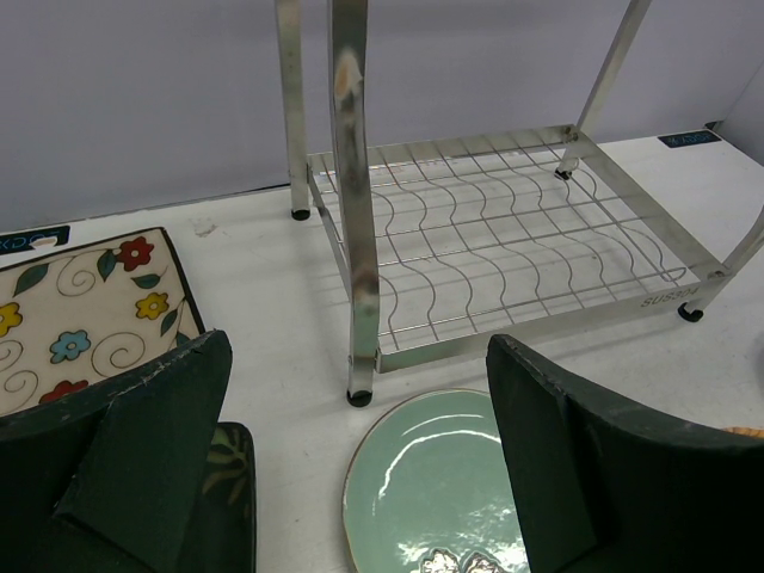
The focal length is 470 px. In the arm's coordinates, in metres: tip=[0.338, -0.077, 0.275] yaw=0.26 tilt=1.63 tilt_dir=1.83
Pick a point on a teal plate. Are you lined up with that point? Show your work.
Teal plate: pixel (427, 504)
Spot straight below the gripper: (342, 557)
Offset right in the picture ≈ 0.065 m
Offset up in the picture ≈ 0.038 m
Picture right, in the arm's axes = (cos(yaw), sin(yaw)) = (cos(0.26), sin(0.26)) = (0.966, 0.257)
Picture up, in the arm's axes = (-sin(yaw), cos(yaw)) = (-0.257, 0.966)
Move = offset right × picture right + offset up × picture up = 0.065 × (0.966, 0.257) + 0.038 × (-0.257, 0.966) = (0.053, 0.053) m
New position = tip + move = (0.338, -0.077) + (0.053, 0.053) = (0.391, -0.024) m
Length of the move = √(0.053² + 0.053²) = 0.075 m
Lined up (within 0.02 m)? 0.075 ≥ 0.02, so no
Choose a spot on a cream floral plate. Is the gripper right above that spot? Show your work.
Cream floral plate: pixel (91, 310)
Spot straight below the gripper: (342, 557)
Offset right in the picture ≈ -0.262 m
Offset up in the picture ≈ 0.210 m
Picture right, in the arm's axes = (cos(yaw), sin(yaw)) = (cos(0.26), sin(0.26)) = (0.966, 0.257)
Picture up, in the arm's axes = (-sin(yaw), cos(yaw)) = (-0.257, 0.966)
Move = offset right × picture right + offset up × picture up = -0.262 × (0.966, 0.257) + 0.210 × (-0.257, 0.966) = (-0.307, 0.136) m
New position = tip + move = (0.338, -0.077) + (-0.307, 0.136) = (0.031, 0.059) m
Length of the move = √((-0.307)² + 0.136²) = 0.336 m
Lined up (within 0.02 m)? 0.336 ≥ 0.02, so no
